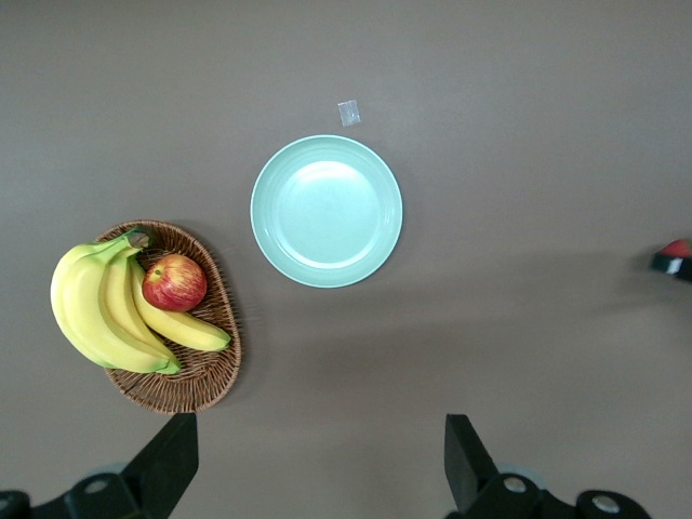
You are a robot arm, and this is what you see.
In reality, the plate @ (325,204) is 19.4 cm wide.
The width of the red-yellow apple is 7.5 cm.
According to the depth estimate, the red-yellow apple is 51.6 cm from the camera.
